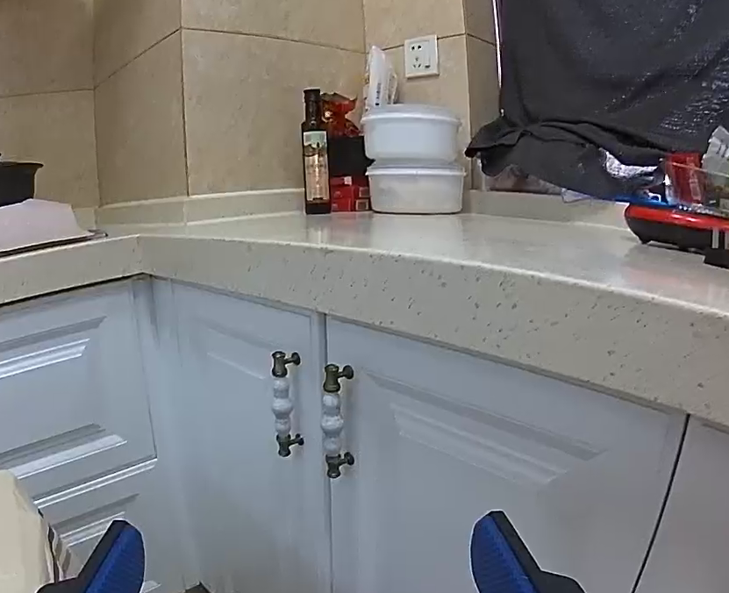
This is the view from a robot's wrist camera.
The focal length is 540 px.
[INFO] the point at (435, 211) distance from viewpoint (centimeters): 94.0
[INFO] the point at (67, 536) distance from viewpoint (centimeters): 73.5
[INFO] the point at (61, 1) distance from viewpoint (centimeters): 108.2
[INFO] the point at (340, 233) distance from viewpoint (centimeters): 59.2
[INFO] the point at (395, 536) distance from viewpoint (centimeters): 50.1
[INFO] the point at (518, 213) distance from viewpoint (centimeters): 93.1
